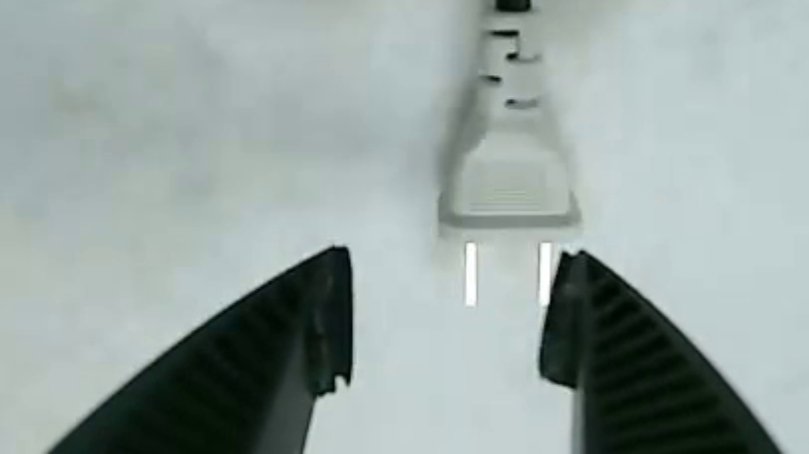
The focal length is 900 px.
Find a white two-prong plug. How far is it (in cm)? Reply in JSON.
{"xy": [507, 182], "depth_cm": 15.4}
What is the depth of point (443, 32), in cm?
14.6
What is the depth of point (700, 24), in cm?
14.4
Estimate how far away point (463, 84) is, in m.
0.150
